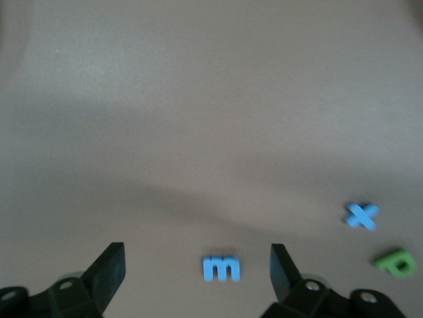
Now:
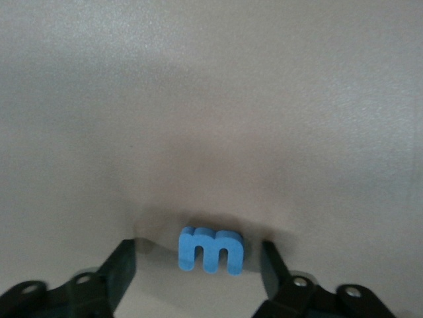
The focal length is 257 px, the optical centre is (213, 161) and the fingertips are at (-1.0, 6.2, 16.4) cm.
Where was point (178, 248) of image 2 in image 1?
[202, 268]
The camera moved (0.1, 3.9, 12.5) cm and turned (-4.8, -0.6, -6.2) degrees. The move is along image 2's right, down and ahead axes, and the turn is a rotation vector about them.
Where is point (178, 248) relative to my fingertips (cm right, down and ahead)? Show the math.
In image 1: (202, 268)
Lens distortion: small
With the camera's turn undone = (202, 268) rotated by (4.8, 0.6, 6.2) degrees = (195, 242)
Parallax in x = 195 - 178 = 17 px
Pixels from centre = 195 - 213 = -18 px
Depth = (focal length * move right - pixels from centre * move ahead) / parallax = (257 * 0.1 - (-18) * 12.5) / 17 = (25.7 - (-225)) / 17 = 250.7 / 17 = 14.7 cm
Right of the camera = (x - centre x) * depth / focal length = (178 - 213) * 14.7 / 257 = -2.0 cm
Down from the camera = (y - centre y) * depth / focal length = (248 - 161) * 14.7 / 257 = 5.0 cm
Offset = (right, down, depth) - fingertips = (-2.0, 5.0, 14.7) - (-1.0, 6.2, 16.4) = (-1.0, -1.2, -1.7) cm
Between the fingers? maybe
